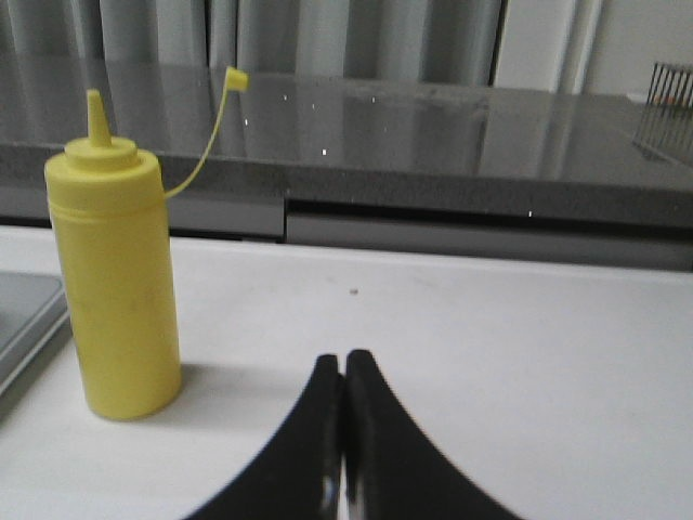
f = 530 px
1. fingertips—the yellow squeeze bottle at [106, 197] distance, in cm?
Around 22 cm, I'd say.
